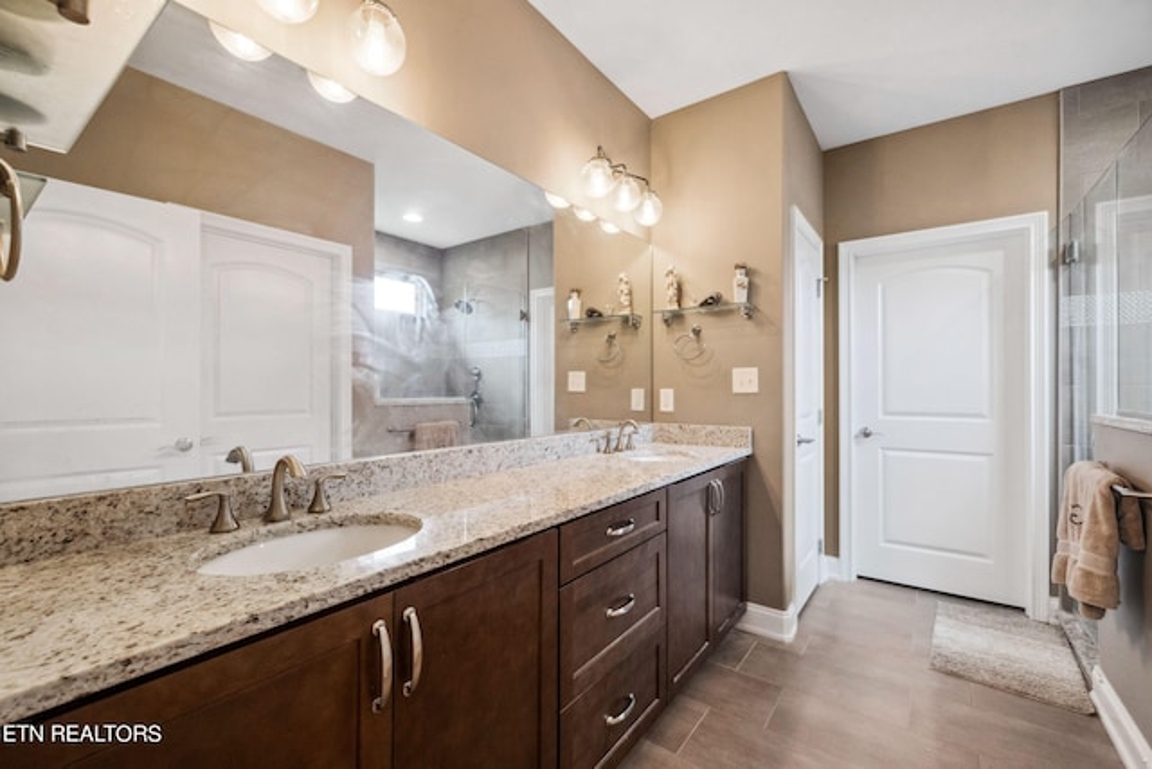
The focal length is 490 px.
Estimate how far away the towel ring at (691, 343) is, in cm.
260.4
